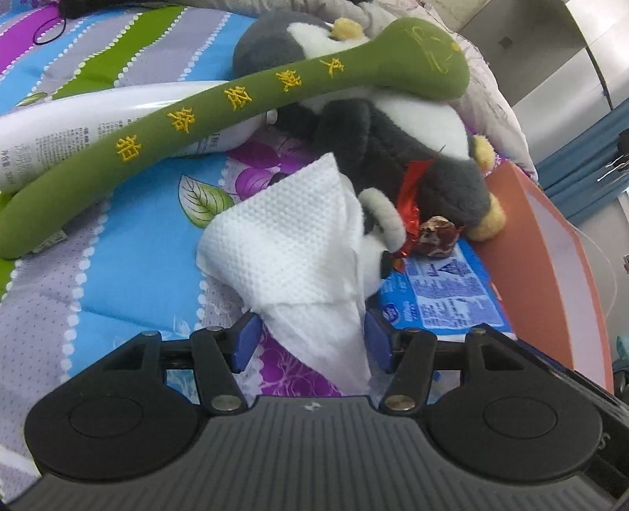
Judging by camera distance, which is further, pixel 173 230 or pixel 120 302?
pixel 173 230

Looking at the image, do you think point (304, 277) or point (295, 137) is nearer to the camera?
point (304, 277)

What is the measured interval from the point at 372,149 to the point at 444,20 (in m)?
1.82

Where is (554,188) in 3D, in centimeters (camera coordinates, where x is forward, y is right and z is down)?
(168.6, 186.0, -45.9)

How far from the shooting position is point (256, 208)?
169 mm

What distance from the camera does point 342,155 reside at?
244 mm

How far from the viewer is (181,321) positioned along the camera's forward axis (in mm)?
161

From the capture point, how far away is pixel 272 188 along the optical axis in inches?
6.82

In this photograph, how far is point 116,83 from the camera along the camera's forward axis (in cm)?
19.2

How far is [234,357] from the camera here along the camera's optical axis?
0.09 metres

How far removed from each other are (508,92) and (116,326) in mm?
2142

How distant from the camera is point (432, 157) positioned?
0.743ft

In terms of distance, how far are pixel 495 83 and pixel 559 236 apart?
962 millimetres

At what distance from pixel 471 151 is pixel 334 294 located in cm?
26.9

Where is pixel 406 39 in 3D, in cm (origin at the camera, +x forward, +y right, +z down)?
(20.4, 8.2, -18.6)

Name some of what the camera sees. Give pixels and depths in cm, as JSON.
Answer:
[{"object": "long plush stick", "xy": [204, 118], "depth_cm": 15.6}, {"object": "bedspread", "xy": [129, 251], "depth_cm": 16.1}, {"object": "tissue", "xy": [291, 251], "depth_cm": 16.3}]

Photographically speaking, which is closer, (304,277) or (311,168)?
(304,277)

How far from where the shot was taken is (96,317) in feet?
0.44
